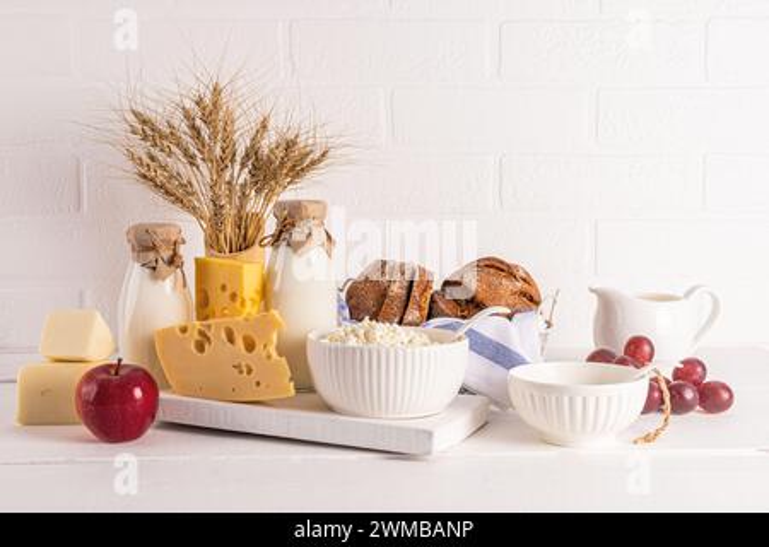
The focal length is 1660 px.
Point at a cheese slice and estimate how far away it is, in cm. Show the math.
Location: (226, 359)
Opposite edges: (158, 352), (287, 364)
Size in the image = sqrt((287 - 158)^2 + (364 - 352)^2) = 130 px
Real size: about 11.9 cm
Depth = focal length * real size / size in the image = 1660 * 11.9 / 130 = 152.0 cm
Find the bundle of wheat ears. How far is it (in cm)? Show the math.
Location: (219, 159)
Opposite edges: (122, 120), (294, 185)
Size in the image = sqrt((294 - 122)^2 + (185 - 120)^2) = 184 px
Real size: about 18.8 cm
Depth = focal length * real size / size in the image = 1660 * 18.8 / 184 = 169.6 cm
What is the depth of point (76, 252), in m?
1.935
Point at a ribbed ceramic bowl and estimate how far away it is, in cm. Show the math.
Location: (388, 375)
Opposite edges: (313, 376), (463, 375)
Size in the image = sqrt((463 - 313)^2 + (376 - 375)^2) = 150 px
Real size: about 13.3 cm
Depth = focal length * real size / size in the image = 1660 * 13.3 / 150 = 147.2 cm
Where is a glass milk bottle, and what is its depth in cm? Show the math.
Location: (301, 281)
Opposite edges: (301, 200), (301, 388)
Size in the image = 388 - 200 = 188 px
Real size: about 18.1 cm
Depth = focal length * real size / size in the image = 1660 * 18.1 / 188 = 159.8 cm
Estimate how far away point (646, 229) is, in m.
1.968
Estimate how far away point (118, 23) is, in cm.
189.7
